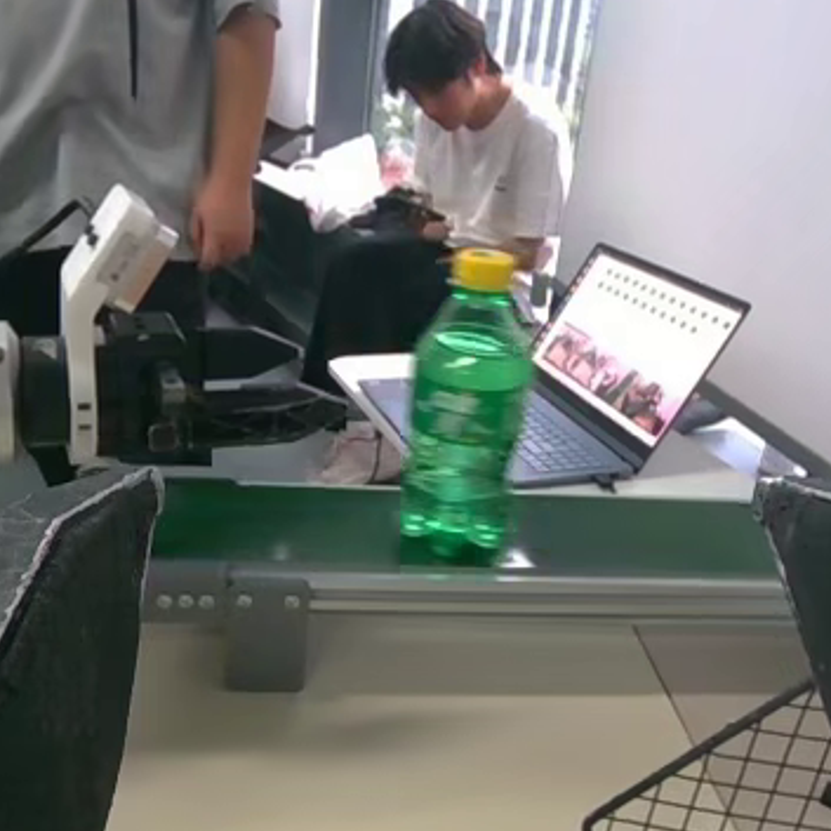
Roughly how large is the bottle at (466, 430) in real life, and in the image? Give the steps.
True span ≈ 16.7 cm
Edge pixels: (453, 563), (484, 247)
Apparent span = √((484 - 453)² + (563 - 247)²) = 318 px
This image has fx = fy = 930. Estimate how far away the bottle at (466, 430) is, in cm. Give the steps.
Distance from the camera = focal length · true span / apparent span = 930 · 16.7 / 318 = 48.8 cm
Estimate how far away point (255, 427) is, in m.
0.454
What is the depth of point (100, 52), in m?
1.053
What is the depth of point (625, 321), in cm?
121.0
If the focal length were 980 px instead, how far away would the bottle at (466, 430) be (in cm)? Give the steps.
Distance from the camera = focal length · true span / apparent span = 980 · 16.7 / 318 = 51.5 cm
